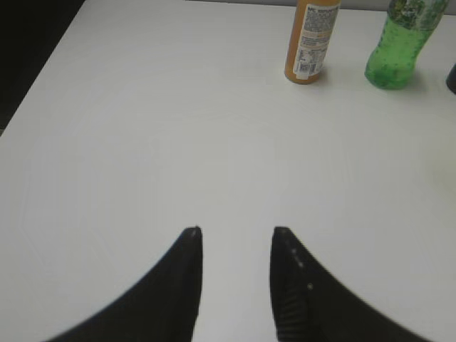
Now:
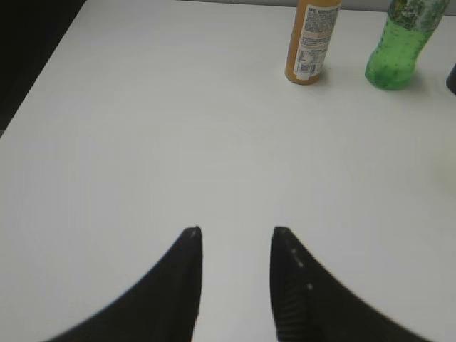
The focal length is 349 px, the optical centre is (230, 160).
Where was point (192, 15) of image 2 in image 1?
[192, 14]
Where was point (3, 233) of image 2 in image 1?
[3, 233]
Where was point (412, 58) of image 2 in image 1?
[411, 58]
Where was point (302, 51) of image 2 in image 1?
[302, 51]
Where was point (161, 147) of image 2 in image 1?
[160, 147]
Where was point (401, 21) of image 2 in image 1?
[401, 21]
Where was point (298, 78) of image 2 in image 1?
[297, 77]
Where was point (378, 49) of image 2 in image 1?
[378, 48]
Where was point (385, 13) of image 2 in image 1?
[385, 13]
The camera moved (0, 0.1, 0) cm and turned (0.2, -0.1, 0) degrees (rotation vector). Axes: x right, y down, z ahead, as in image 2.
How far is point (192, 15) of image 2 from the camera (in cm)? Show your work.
Same point in image 1: (192, 14)
Lens distortion: small
Corrected for the turn = (192, 14) rotated by (-0.2, 0.1, 0) degrees = (193, 15)
Parallax in x = 193 − 192 = 1 px, too small to triangulate
Estimated depth ≈ 59.7 cm
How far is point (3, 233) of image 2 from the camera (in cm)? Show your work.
Same point in image 1: (3, 233)
Lens distortion: small
Corrected for the turn = (3, 233) rotated by (-0.2, 0.1, 0) degrees = (4, 234)
Parallax in x = 4 − 3 = 1 px, too small to triangulate
Estimated depth ≈ 34.1 cm
